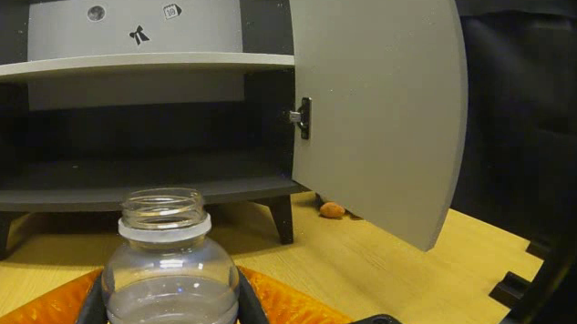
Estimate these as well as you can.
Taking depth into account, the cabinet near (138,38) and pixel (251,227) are 0.472 metres apart.
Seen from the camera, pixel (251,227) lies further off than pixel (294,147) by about 0.103 metres.
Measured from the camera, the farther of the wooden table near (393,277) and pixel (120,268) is the wooden table near (393,277).
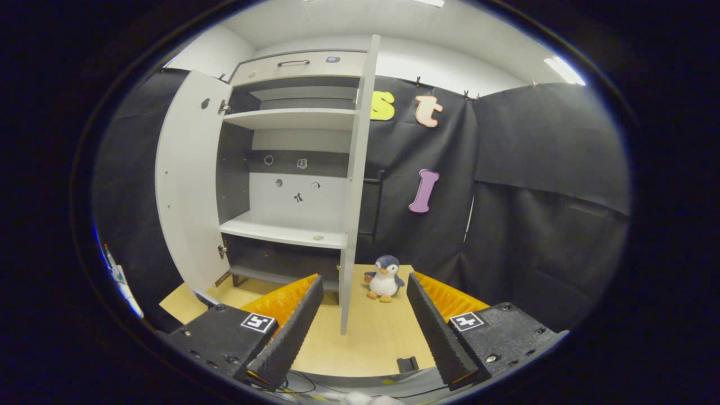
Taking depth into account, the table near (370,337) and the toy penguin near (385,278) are 0.316 metres apart.
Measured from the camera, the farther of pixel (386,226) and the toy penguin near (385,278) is pixel (386,226).
